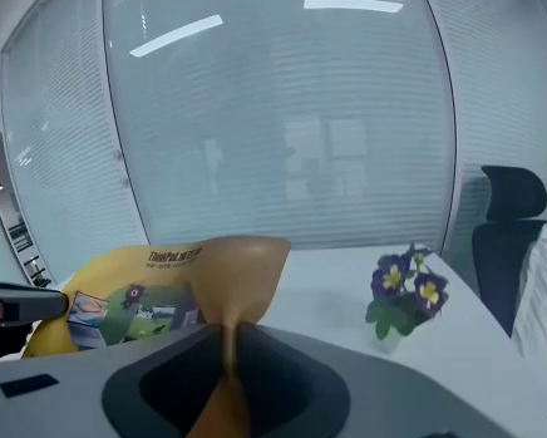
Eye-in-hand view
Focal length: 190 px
- How far does the camera sit from the point at (216, 146)? (Unit: inches) A rough figure will do. Leave out the unit.
= 19
- What's farther from the viewpoint: the point at (230, 119) or the point at (221, 200)?
= point at (221, 200)
- Say which is nearer to the lens: the point at (309, 294) or the point at (392, 261).
= point at (392, 261)
- From the camera's point of view, is the point at (385, 166) or the point at (144, 231) farther away?
= point at (144, 231)
- What is the Euclidean distance between the point at (144, 231) and the point at (221, 200)? (Unit: inches) A rough figure will do. Leave out the unit.
= 13
- What's the 3D distance the point at (216, 146) to the point at (392, 261)? (Unit: inches) A rough figure will do. Leave out the unit.
= 19
